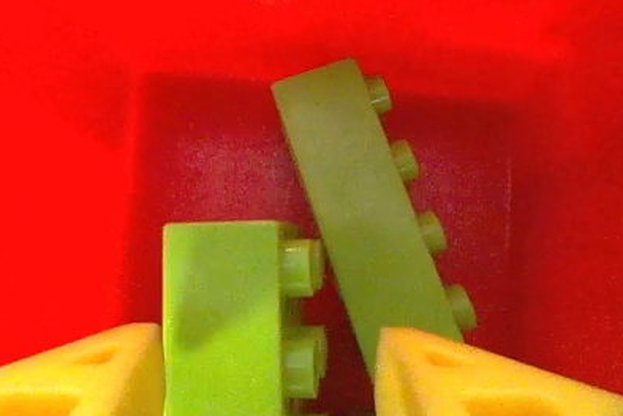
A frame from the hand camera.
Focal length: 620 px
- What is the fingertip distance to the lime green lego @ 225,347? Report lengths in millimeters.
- 8 mm
